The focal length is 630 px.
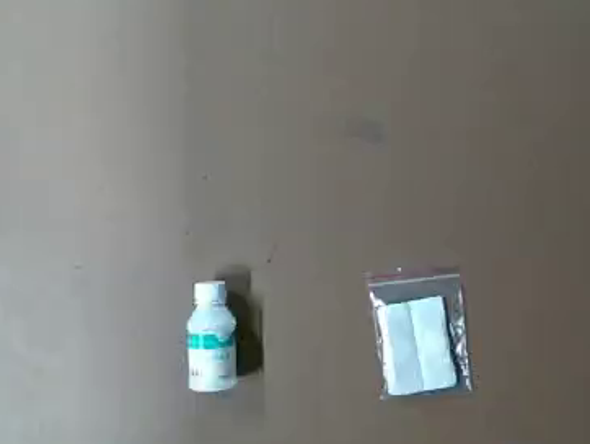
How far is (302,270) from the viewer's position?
622mm

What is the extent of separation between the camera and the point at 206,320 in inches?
23.38

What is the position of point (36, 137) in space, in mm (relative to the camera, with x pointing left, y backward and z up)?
(253, -654, 83)

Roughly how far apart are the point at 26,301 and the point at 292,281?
26.6 cm

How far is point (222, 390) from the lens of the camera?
0.63 metres

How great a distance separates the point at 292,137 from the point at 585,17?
30.8cm

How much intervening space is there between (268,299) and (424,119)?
23.3cm

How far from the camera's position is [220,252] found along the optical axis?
632 mm

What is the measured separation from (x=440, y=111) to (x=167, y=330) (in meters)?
0.34

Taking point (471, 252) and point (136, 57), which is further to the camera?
point (136, 57)

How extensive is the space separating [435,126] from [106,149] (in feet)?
1.06

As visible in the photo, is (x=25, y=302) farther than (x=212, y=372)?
Yes

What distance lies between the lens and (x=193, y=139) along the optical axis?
634 mm

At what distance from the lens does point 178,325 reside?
63.7 cm

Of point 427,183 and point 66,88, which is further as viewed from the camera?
point 66,88

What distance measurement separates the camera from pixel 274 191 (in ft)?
2.05

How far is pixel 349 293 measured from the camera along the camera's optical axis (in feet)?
2.02

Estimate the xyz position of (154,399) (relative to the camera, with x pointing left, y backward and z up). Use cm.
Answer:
(13.9, -64.1, -17.6)

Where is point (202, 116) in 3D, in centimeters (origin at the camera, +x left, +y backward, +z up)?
(8.8, -63.3, 10.3)

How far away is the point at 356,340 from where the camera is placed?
61.6cm

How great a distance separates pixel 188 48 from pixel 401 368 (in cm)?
37.6
